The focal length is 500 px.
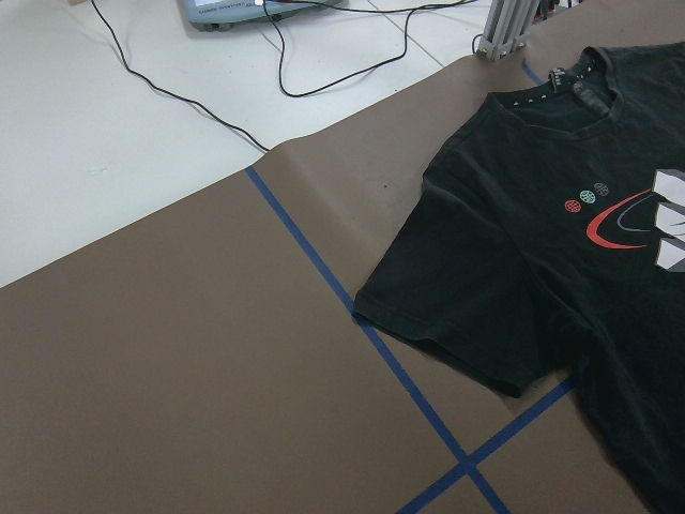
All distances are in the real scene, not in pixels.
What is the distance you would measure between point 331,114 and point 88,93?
0.395 m

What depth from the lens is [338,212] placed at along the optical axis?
1.855 feet

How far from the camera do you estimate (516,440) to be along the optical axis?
0.445 meters

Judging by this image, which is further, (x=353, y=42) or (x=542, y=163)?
(x=353, y=42)

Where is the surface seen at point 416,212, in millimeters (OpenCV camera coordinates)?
(82, -53, 555)

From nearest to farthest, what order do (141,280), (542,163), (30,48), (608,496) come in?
(608,496) → (141,280) → (542,163) → (30,48)

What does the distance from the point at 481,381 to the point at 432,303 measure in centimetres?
8.8

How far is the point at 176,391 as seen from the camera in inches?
18.36

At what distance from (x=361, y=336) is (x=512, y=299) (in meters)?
0.158

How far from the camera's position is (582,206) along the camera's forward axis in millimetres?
568

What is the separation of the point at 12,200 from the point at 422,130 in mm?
574

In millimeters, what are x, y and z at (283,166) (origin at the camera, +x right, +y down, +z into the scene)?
(-72, -112, 595)

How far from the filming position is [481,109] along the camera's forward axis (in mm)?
634

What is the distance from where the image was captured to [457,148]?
1.964 feet

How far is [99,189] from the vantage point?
706 mm

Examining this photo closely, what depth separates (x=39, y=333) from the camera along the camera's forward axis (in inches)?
19.42

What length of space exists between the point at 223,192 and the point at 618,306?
1.453 ft

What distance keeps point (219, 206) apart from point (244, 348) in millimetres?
175

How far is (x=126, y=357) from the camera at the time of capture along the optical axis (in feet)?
1.582

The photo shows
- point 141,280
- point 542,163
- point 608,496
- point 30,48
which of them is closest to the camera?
point 608,496

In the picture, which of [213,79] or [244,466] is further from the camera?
[213,79]

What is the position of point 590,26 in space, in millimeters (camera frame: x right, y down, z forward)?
(363, -343, 728)

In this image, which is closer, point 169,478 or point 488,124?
point 169,478
